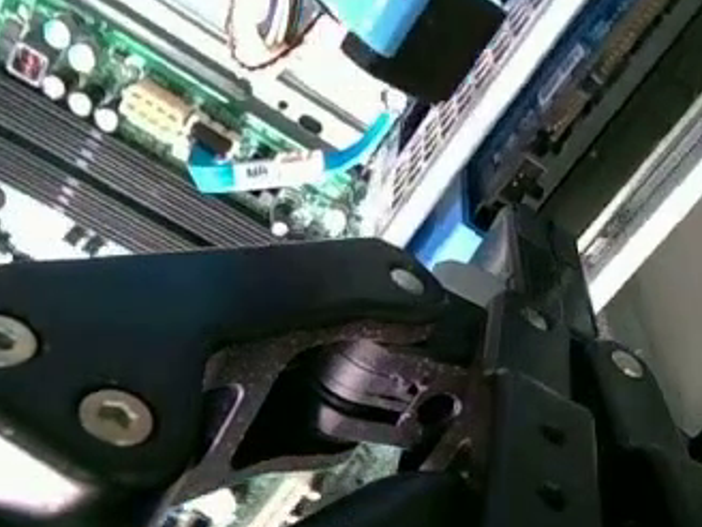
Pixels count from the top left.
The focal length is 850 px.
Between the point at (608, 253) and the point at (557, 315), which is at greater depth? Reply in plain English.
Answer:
Comparing the point at (608, 253) with the point at (557, 315), the object at greater depth is the point at (608, 253).
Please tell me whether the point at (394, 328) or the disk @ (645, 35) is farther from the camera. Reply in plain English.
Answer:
Of the pair the point at (394, 328) and the disk @ (645, 35), the one farther out is the disk @ (645, 35).
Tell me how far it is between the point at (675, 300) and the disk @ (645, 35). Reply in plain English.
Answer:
The actual distance between the point at (675, 300) and the disk @ (645, 35) is close to 13.2 cm.
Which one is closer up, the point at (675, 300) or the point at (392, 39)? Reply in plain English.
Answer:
Between the point at (675, 300) and the point at (392, 39), the one closer to the camera is the point at (392, 39).
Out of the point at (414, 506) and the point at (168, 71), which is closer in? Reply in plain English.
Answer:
Of the point at (168, 71) and the point at (414, 506), the one nearer the lens is the point at (414, 506).
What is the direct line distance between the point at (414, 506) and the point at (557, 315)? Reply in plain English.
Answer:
As the crow flies, the point at (414, 506) to the point at (557, 315) is 5.5 cm.
